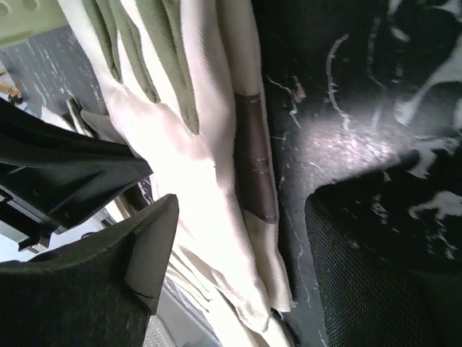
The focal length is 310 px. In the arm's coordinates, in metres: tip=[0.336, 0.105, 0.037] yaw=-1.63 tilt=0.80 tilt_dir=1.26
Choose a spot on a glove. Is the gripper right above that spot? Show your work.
Glove: at (192, 156)
Spot straight below the gripper: (259, 187)
Error right in the picture ≈ -0.031 m
Error up in the picture ≈ 0.011 m
Picture right, in the arm's axes = (cos(yaw), sin(yaw)) = (cos(-1.63), sin(-1.63)) = (-0.059, -0.998)
Picture up, in the arm's axes = (-sin(yaw), cos(yaw)) = (0.998, -0.059)
Move = error right × picture right + error up × picture up = -0.031 × (-0.059, -0.998) + 0.011 × (0.998, -0.059) = (0.013, 0.030) m
Target = tip + move = (0.336, 0.105) + (0.013, 0.030) = (0.349, 0.135) m
Length of the move = √(0.013² + 0.030²) = 0.033 m
Lined up (within 0.02 m)? 0.033 ≥ 0.02, so no
